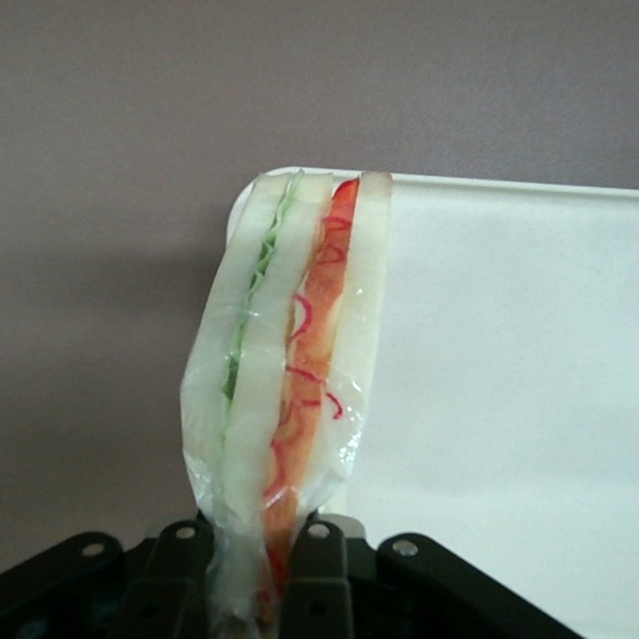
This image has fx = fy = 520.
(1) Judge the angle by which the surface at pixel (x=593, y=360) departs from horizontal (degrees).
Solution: 0
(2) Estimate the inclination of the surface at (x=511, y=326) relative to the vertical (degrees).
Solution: 90
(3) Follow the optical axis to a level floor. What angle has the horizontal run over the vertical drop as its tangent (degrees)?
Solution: 12
